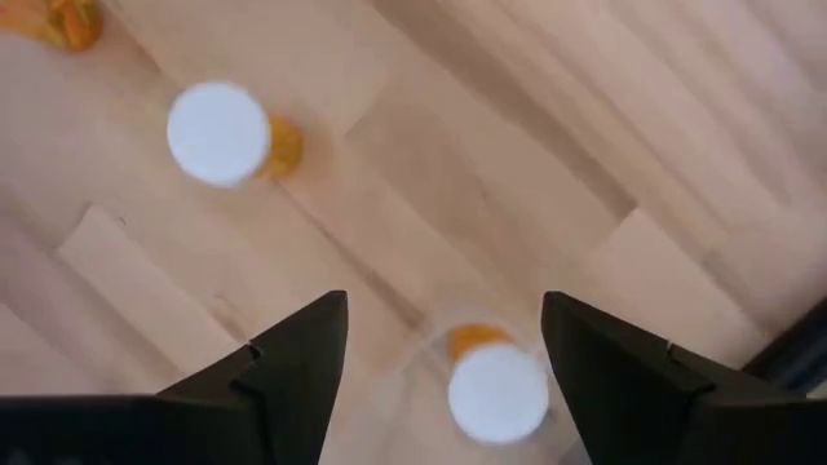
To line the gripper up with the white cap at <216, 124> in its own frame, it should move 9.8 cm to the left and 3.7 cm up.
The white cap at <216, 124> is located 14.0 cm from the end effector's fingertips.
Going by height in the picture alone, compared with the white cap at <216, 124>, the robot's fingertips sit lower.
